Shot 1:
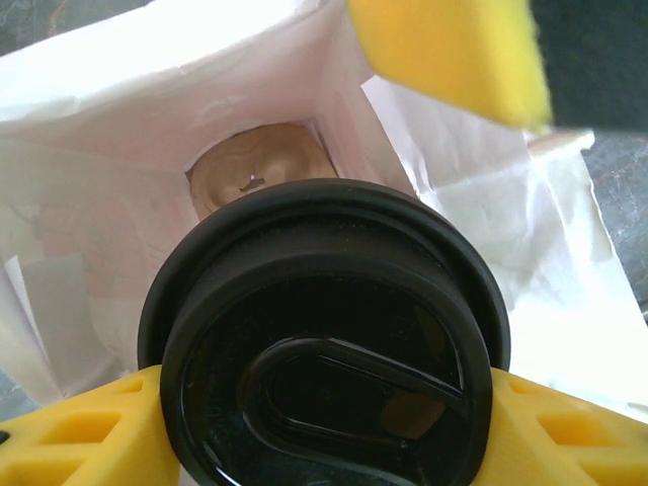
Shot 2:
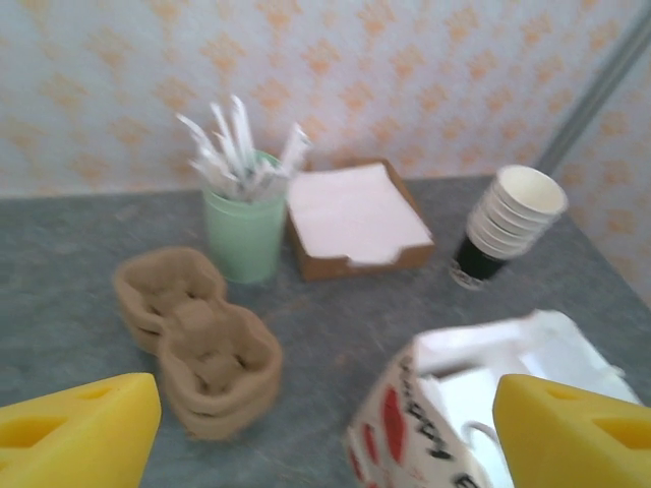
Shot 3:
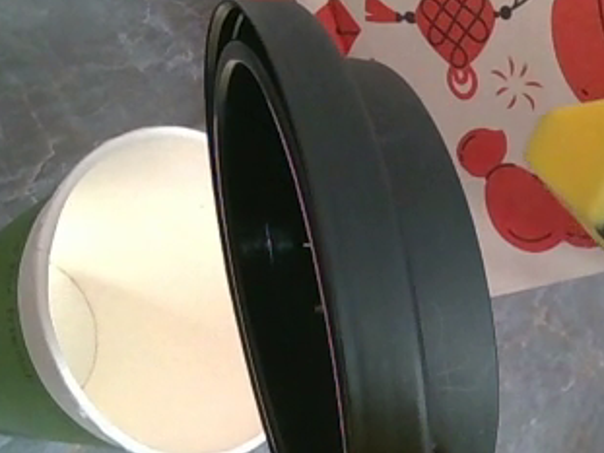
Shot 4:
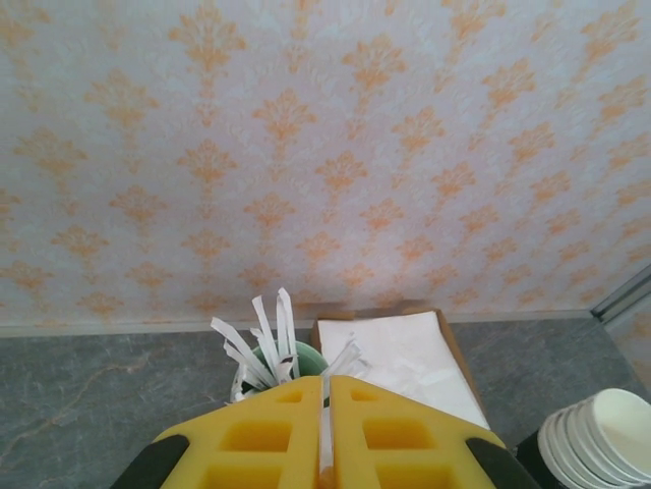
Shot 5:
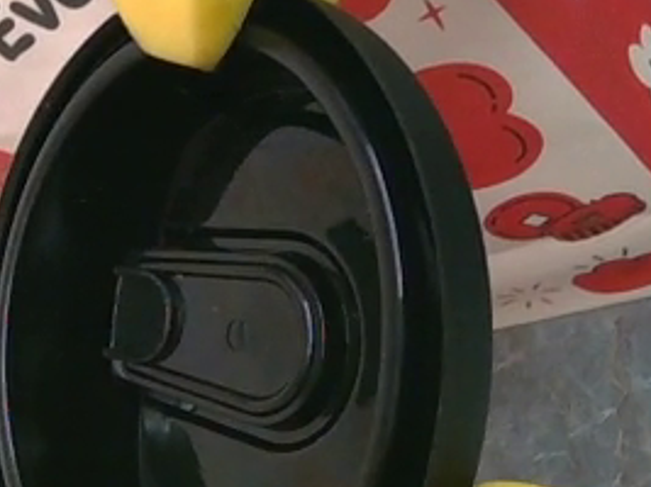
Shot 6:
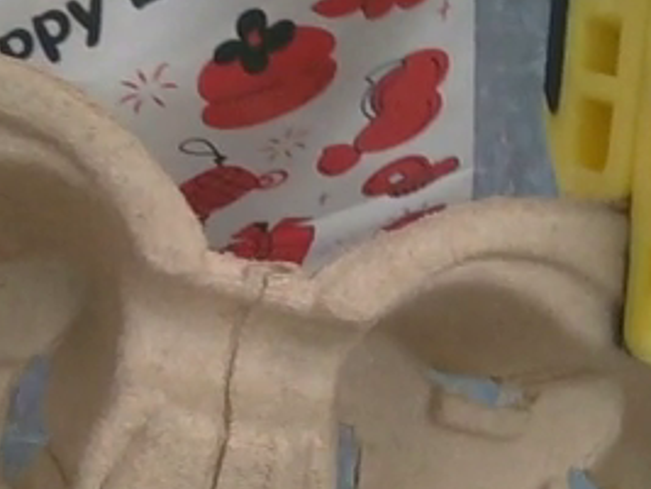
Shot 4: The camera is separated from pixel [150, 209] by 17.3 inches.
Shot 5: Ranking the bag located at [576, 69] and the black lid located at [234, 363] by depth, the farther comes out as the bag.
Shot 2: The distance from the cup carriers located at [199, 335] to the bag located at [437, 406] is 10.4 inches.
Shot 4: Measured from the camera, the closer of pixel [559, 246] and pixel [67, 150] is pixel [67, 150].
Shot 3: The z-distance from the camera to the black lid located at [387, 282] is 2.9 inches.
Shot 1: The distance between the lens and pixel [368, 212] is 3.3 inches.
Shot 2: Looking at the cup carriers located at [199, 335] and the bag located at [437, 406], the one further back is the cup carriers.
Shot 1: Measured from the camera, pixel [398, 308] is 3.1 inches away.
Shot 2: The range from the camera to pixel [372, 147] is 29.6 inches.
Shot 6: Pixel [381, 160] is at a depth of 17.5 inches.
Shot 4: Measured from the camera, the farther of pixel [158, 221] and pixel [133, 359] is pixel [133, 359].
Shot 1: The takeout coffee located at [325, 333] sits 3.2 inches from the camera.
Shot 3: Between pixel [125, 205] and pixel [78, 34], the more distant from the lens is pixel [78, 34].
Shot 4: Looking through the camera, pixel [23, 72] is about 12.5 inches away.
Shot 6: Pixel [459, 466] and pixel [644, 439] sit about 1.3 inches from each other.
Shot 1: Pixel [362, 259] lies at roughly 2.9 inches from the camera.
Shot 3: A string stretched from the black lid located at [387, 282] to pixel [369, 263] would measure 0.1 inches.
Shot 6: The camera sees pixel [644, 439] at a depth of 6.8 inches.
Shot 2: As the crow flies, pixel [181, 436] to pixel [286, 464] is 4.7 inches.
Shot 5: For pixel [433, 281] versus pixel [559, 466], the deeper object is pixel [559, 466].
